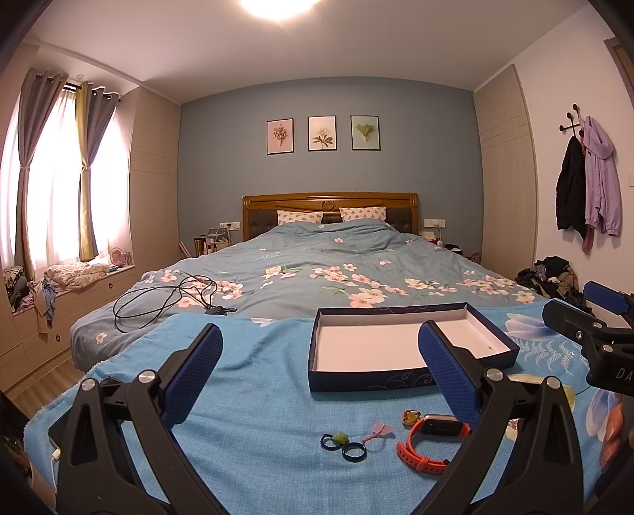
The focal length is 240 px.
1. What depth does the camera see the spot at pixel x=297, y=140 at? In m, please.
2.362 m
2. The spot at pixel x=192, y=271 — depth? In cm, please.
110.2 cm
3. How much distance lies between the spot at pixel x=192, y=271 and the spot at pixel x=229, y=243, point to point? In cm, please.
147.4 cm
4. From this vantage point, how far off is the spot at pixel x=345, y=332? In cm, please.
40.3 cm
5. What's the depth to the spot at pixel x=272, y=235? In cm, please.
202.2 cm
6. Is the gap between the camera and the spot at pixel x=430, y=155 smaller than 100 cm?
nope
